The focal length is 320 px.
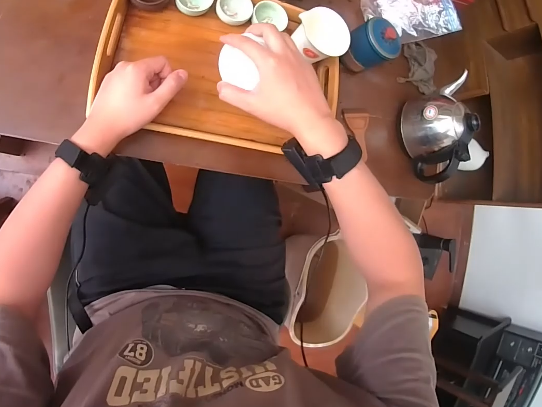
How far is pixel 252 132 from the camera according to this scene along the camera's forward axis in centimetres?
46.9

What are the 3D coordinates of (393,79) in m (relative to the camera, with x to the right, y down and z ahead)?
(0.262, -0.246, 0.591)

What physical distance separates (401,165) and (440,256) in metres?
1.32

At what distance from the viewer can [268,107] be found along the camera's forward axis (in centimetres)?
33.6

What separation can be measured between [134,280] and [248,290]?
0.640 feet

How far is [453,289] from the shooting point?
1811mm

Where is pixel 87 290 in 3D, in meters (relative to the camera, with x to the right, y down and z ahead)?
(-0.295, 0.151, 0.451)

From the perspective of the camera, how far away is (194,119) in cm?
43.9

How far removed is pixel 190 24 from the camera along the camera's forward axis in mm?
413

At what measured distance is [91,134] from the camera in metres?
0.30

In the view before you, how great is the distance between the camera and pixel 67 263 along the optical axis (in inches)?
19.95

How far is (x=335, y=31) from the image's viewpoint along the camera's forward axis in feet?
1.38

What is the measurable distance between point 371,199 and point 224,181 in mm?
311

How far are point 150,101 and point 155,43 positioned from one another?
5.60 inches

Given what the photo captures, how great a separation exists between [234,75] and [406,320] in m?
0.34

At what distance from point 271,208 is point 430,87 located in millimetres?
445

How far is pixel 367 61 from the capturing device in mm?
486

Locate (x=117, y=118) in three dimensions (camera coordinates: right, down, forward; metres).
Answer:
(-0.168, -0.093, 0.314)
